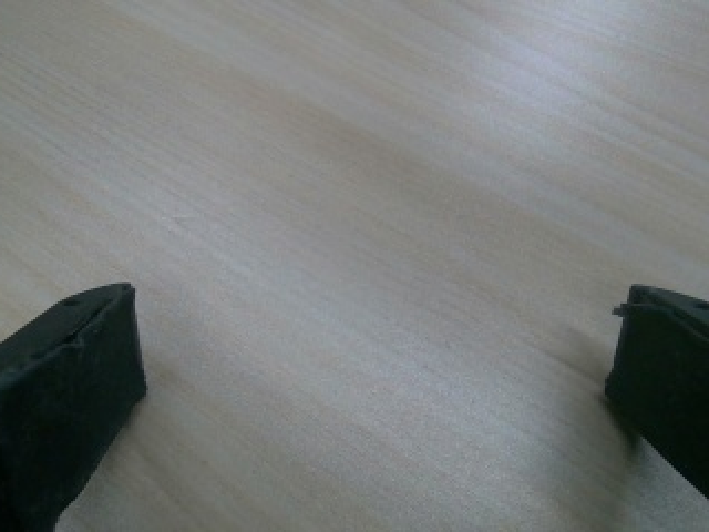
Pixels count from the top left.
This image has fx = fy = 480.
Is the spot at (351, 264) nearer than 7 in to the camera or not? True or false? True
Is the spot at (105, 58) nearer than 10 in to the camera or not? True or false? True
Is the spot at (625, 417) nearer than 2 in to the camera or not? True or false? False
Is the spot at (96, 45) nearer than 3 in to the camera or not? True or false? False
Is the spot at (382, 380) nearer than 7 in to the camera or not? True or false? True
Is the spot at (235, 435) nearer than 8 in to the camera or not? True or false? True
